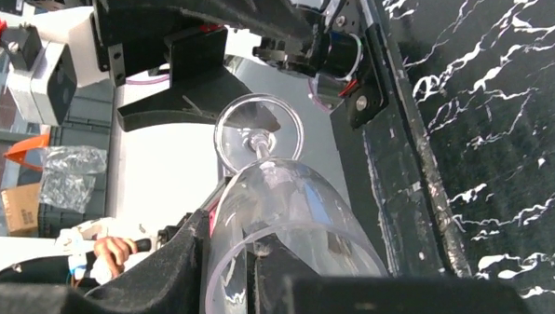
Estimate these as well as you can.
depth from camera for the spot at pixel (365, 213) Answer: 20.8 in
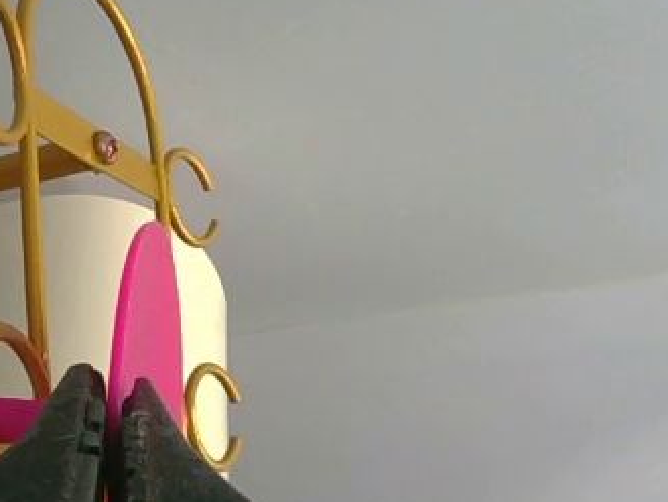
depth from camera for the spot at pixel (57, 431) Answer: 4.0 in
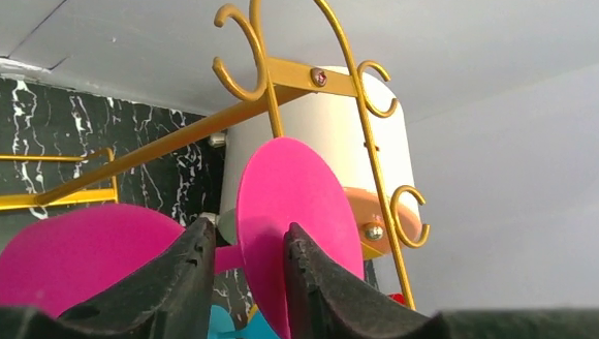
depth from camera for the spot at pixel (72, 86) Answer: 18.6 in
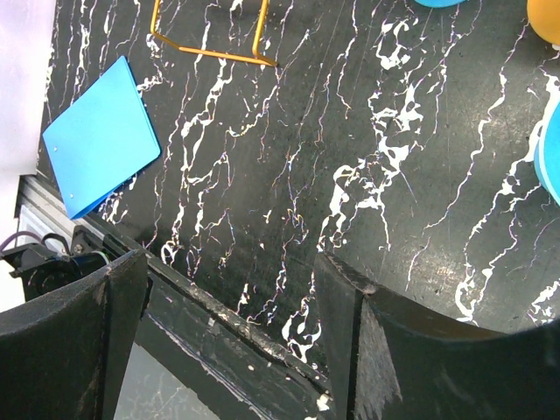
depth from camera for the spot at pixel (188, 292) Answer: 19.7 in
